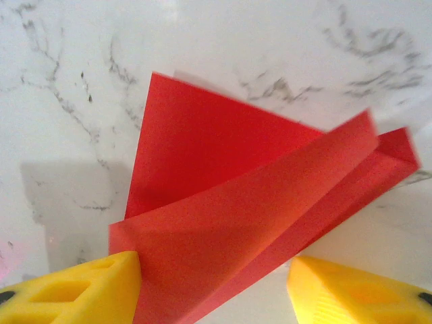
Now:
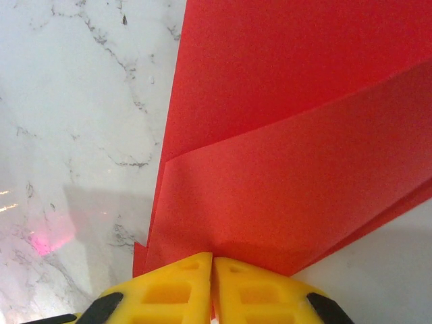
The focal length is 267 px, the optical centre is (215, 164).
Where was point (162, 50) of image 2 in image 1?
[121, 125]
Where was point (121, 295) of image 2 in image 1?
on the gripper
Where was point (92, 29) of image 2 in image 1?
[60, 100]
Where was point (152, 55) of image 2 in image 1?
[113, 127]
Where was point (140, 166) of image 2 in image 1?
[102, 209]
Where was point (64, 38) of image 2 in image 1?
[32, 102]
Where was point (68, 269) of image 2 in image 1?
hidden
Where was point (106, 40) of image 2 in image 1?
[73, 110]
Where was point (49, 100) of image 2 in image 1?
[13, 150]
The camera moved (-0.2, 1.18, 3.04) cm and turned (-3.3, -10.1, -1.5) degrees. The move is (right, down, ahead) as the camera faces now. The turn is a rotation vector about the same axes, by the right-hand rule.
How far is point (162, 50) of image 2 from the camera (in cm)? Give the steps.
Match in image 1: (121, 125)
Lens distortion: small
With the camera's turn undone = (121, 125) rotated by (3.3, 10.1, 1.5) degrees = (172, 109)
Parallax in y = 109 - 50 = 59 px
Pixels from centre = 109 - 164 = -55 px
Depth = (focal length * move down - pixels from centre * move ahead) / parallax = (267 * 1.18 - (-55) * 3.04) / 59 = (315.06 - (-167.2)) / 59 = 482.26 / 59 = 8.2 cm
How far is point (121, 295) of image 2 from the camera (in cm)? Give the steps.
Match in image 1: it moves with the camera, so can't triangulate
Depth: about 6.3 cm
